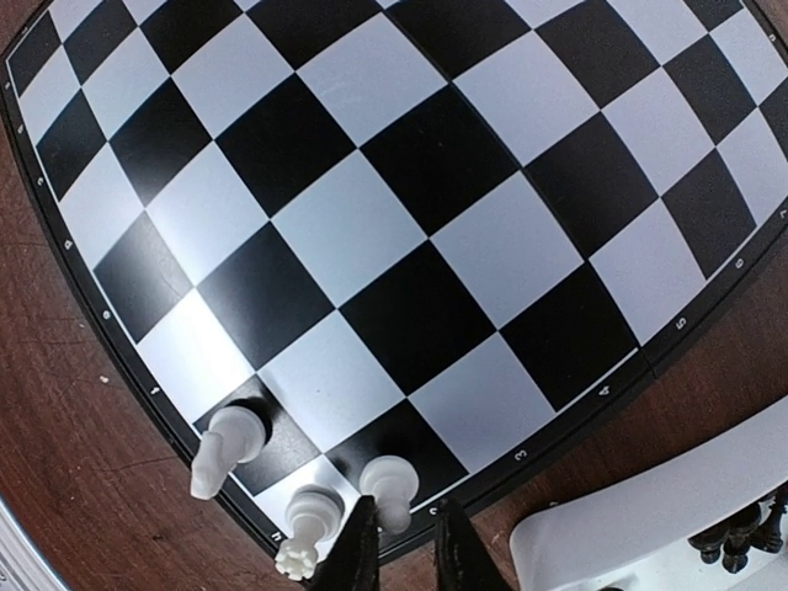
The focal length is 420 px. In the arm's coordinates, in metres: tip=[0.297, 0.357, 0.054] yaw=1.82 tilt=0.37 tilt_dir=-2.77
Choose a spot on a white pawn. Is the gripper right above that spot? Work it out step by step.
White pawn: at (389, 479)
Where the gripper would land: (406, 516)
Gap right in the picture ~ -0.005 m
Gap up in the picture ~ 0.006 m
Picture right, in the arm's axes = (cos(yaw), sin(yaw)) = (cos(1.82), sin(1.82)) = (-0.247, 0.969)
Picture up, in the arm's axes = (-sin(yaw), cos(yaw)) = (-0.969, -0.247)
Move = gap right * picture right + gap up * picture up = -0.005 * (-0.247, 0.969) + 0.006 * (-0.969, -0.247) = (-0.005, -0.006) m
New position = tip + move = (0.297, 0.357) + (-0.005, -0.006) = (0.292, 0.351) m
Length of the move = sqrt((-0.005)**2 + (-0.006)**2) = 0.008 m
Lined up (within 0.02 m)? 0.008 < 0.02, so yes
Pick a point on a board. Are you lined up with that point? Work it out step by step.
Board: at (427, 228)
Where the gripper would land: (406, 516)
Gap right in the picture ~ 0.006 m
Gap up in the picture ~ 0.071 m
Picture right, in the arm's axes = (cos(yaw), sin(yaw)) = (cos(1.82), sin(1.82)) = (-0.247, 0.969)
Picture up, in the arm's axes = (-sin(yaw), cos(yaw)) = (-0.969, -0.247)
Move = gap right * picture right + gap up * picture up = 0.006 * (-0.247, 0.969) + 0.071 * (-0.969, -0.247) = (-0.070, -0.012) m
New position = tip + move = (0.297, 0.357) + (-0.070, -0.012) = (0.227, 0.345) m
Length of the move = sqrt((-0.070)**2 + (-0.012)**2) = 0.071 m
Lined up (within 0.02 m)? 0.071 >= 0.02, so no
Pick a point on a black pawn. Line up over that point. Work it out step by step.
Black pawn: at (709, 541)
Where the gripper would land: (406, 516)
Gap right in the picture ~ 0.117 m
Gap up in the picture ~ -0.044 m
Picture right, in the arm's axes = (cos(yaw), sin(yaw)) = (cos(1.82), sin(1.82)) = (-0.247, 0.969)
Picture up, in the arm's axes = (-sin(yaw), cos(yaw)) = (-0.969, -0.247)
Move = gap right * picture right + gap up * picture up = 0.117 * (-0.247, 0.969) + (-0.044) * (-0.969, -0.247) = (0.014, 0.124) m
New position = tip + move = (0.297, 0.357) + (0.014, 0.124) = (0.311, 0.481) m
Length of the move = sqrt(0.014**2 + 0.124**2) = 0.125 m
Lined up already (within 0.02 m)? 0.125 >= 0.02, so no
